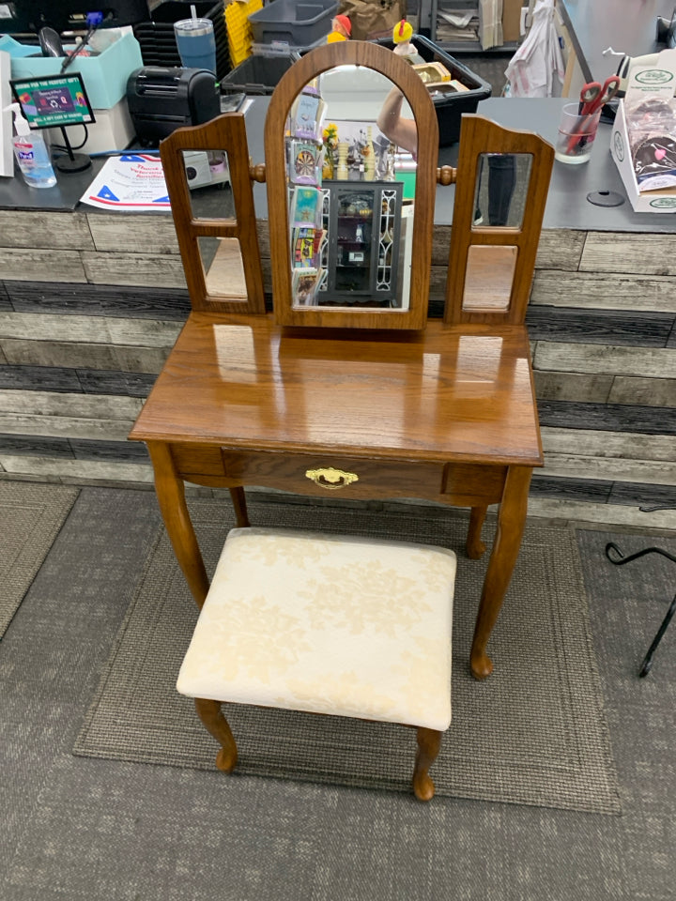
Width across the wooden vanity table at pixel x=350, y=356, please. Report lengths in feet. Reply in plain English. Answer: My estimate is 2.2 ft.
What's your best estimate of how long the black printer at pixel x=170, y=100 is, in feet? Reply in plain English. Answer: It comes to about 0.7 ft.
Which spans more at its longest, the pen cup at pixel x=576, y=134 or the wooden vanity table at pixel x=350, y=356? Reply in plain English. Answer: The wooden vanity table is bigger in reality.
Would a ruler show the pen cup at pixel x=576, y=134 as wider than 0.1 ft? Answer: Yep
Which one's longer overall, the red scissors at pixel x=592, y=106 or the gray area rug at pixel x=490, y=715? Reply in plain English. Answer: Looks like the gray area rug.
